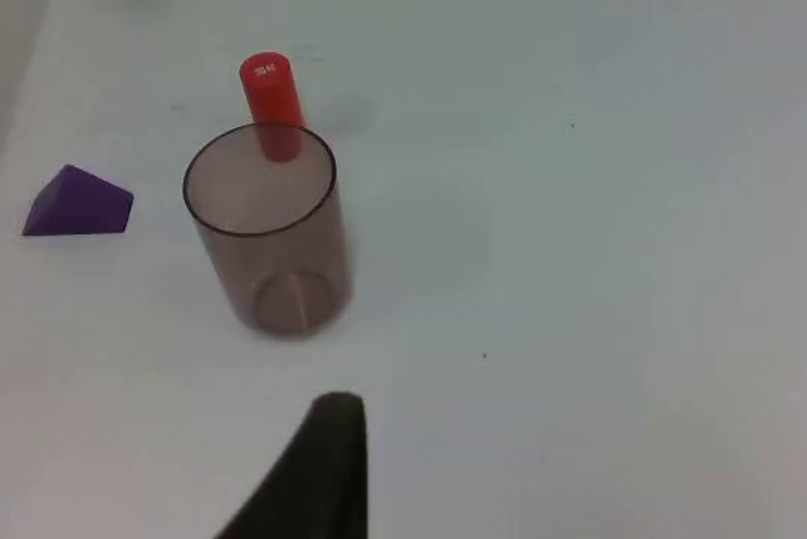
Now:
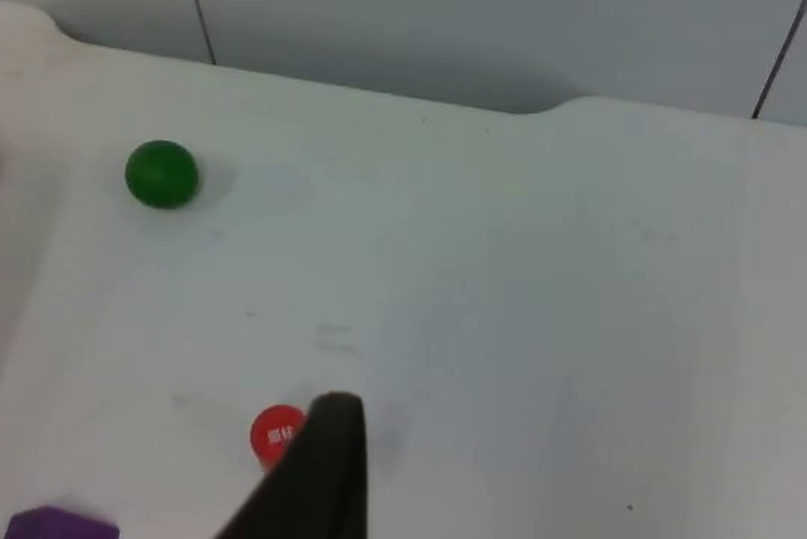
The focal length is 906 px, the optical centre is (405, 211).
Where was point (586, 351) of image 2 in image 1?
[523, 37]
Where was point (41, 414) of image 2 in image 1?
[49, 132]
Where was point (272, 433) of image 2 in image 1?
[258, 69]
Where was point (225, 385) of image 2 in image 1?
[212, 96]
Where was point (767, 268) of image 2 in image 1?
out of view
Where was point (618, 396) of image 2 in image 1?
[553, 61]
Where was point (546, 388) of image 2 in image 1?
[492, 64]
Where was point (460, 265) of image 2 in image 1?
out of view
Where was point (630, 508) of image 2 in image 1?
[571, 128]
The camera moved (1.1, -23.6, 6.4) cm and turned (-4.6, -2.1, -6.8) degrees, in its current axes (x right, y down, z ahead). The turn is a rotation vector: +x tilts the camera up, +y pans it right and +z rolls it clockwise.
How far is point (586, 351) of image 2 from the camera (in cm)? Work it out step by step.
In image 1: (523, 37)
Lens distortion: small
With the camera's turn undone = (523, 37) rotated by (4.6, 2.1, 6.8) degrees = (584, -23)
Parallax in y = -23 - 351 = -374 px
Pixels from centre = -23 - 211 = -234 px
Depth = (focal length × move down - pixels from centre × move ahead) / parallax = (906 × (-23.6) - (-234) × 6.4) / (-374) = (-21381.6 - (-1497.6)) / (-374) = -19884 / (-374) = 53.2 cm
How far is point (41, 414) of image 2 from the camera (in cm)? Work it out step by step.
In image 1: (49, 132)
Lens distortion: small
With the camera's turn undone = (49, 132) rotated by (4.6, 2.1, 6.8) degrees = (99, 20)
Parallax in y = 20 - 414 = -394 px
Pixels from centre = 20 - 211 = -191 px
Depth = (focal length × move down - pixels from centre × move ahead) / parallax = (906 × (-23.6) - (-191) × 6.4) / (-394) = (-21381.6 - (-1222.4)) / (-394) = -20159.2 / (-394) = 51.2 cm
